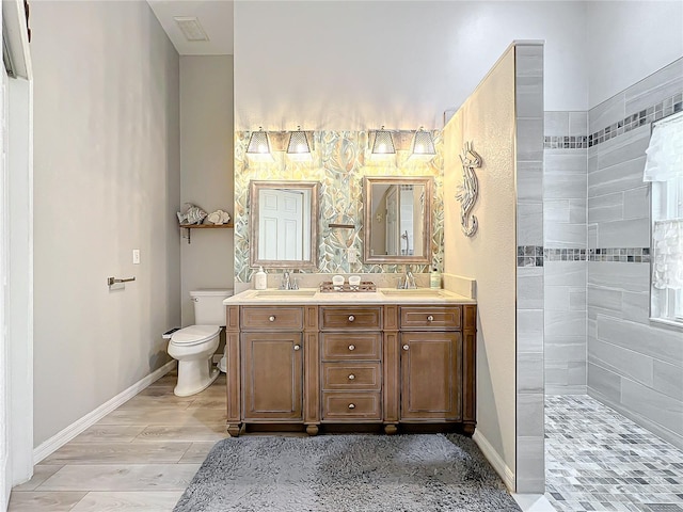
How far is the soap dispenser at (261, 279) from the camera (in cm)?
332.2
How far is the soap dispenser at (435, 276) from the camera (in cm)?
332.0
